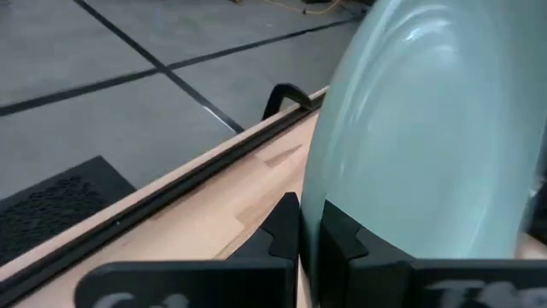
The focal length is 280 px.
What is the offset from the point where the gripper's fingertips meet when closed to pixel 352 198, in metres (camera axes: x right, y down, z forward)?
(0.025, 0.000, 0.017)

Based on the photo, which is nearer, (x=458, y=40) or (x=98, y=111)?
(x=458, y=40)

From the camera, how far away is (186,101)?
1935 mm

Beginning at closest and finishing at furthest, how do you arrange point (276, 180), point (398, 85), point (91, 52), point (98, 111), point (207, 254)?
point (398, 85), point (207, 254), point (276, 180), point (98, 111), point (91, 52)

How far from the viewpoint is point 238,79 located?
7.828 feet

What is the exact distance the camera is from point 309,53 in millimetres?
3253

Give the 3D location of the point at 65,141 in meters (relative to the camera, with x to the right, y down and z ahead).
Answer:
(-1.089, -0.079, 1.416)

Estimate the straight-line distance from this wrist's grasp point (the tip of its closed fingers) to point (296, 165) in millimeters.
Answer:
409

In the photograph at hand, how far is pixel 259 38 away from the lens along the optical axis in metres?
3.156

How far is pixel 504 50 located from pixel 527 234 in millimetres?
602

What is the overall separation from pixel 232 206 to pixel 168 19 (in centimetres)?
305.9

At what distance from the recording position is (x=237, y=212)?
1.354 ft

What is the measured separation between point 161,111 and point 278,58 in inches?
60.72

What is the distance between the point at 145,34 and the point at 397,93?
2877 millimetres

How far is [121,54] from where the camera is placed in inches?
84.07

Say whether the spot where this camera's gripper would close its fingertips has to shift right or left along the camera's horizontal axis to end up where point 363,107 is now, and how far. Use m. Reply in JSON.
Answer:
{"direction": "right", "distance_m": 0.029}

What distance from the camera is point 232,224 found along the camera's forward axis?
0.397 meters

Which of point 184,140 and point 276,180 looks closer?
point 276,180

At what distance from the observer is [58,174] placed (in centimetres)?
66.6

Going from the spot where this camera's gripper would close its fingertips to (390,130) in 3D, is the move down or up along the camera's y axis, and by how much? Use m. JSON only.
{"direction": "up", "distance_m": 0.032}

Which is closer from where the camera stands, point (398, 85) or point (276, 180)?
point (398, 85)

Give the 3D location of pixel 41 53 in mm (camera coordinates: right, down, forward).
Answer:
(-1598, -704, 1865)

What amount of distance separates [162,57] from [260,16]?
1.831m

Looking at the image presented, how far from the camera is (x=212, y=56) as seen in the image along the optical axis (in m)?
2.549

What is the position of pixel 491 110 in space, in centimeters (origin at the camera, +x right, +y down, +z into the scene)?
(13.1, -2.8, 16.7)

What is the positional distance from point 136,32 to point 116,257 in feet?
8.837

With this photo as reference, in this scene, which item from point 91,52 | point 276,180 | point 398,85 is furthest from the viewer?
point 91,52
